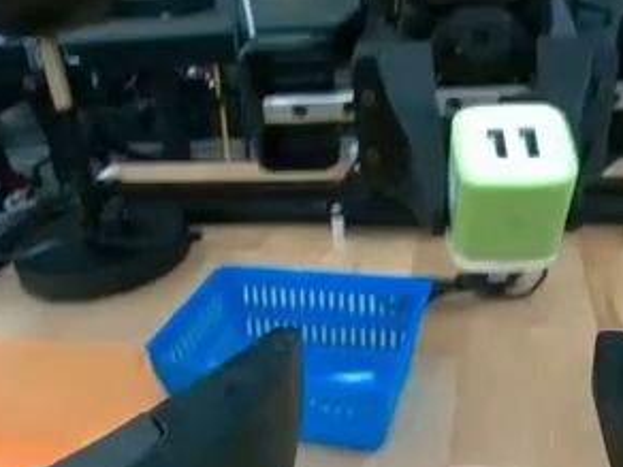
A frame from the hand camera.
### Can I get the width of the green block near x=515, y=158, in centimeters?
3.4 centimeters

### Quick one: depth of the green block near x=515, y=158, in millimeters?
192 millimeters

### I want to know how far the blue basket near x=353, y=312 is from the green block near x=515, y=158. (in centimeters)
28.8 centimeters

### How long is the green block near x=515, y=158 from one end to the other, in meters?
0.050 meters

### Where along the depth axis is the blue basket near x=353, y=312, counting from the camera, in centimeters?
46.7 centimeters

